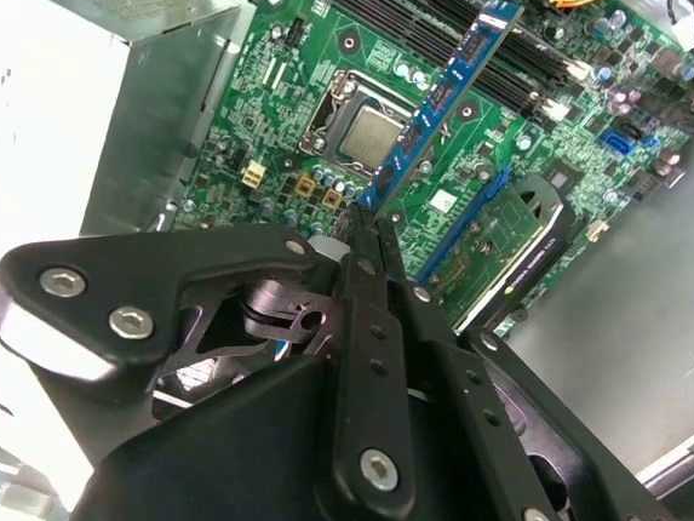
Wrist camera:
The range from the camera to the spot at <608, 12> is 245 millimeters.
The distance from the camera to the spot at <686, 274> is 247 millimeters.
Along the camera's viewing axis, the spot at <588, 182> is 292 millimeters out.
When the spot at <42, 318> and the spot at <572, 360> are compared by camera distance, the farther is the spot at <572, 360>.
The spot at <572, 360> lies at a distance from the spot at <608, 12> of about 189 millimeters.
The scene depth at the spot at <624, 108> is 257 millimeters.
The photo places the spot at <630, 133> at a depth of 269 millimeters.
